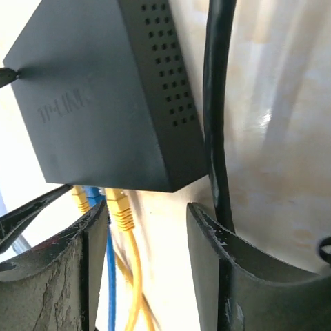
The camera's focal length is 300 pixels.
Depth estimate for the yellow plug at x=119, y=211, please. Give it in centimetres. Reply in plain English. 17.8 centimetres or so.
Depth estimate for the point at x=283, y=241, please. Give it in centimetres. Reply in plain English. 11.7 centimetres or so.
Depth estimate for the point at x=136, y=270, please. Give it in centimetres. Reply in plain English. 19.1 centimetres or so.
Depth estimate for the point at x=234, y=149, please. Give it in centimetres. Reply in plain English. 12.1 centimetres or so.
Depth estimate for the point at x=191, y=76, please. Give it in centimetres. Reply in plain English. 12.4 centimetres or so.
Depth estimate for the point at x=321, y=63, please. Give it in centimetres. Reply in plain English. 8.7 centimetres or so.
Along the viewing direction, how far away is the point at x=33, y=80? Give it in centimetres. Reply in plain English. About 18.7 centimetres.
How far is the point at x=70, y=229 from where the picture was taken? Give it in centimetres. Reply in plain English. I'd say 10.3 centimetres.
